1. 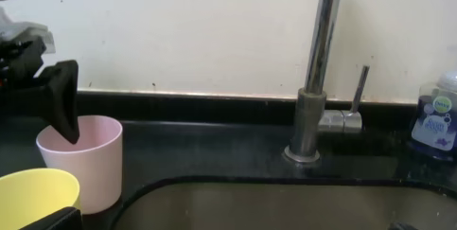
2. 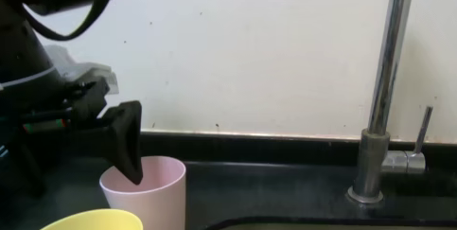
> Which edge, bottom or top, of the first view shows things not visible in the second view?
bottom
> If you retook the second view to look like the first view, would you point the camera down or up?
down
